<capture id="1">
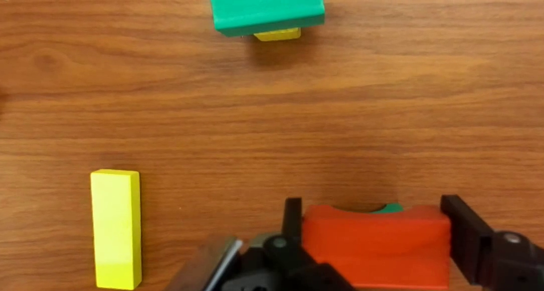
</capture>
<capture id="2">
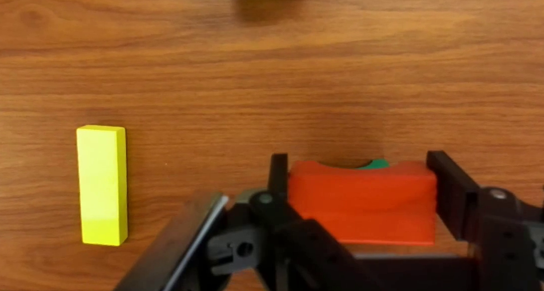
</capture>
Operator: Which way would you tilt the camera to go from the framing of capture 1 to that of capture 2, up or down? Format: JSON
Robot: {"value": "down"}
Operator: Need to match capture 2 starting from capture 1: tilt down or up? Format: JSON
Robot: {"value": "down"}
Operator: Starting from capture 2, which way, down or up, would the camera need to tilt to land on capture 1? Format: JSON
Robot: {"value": "up"}
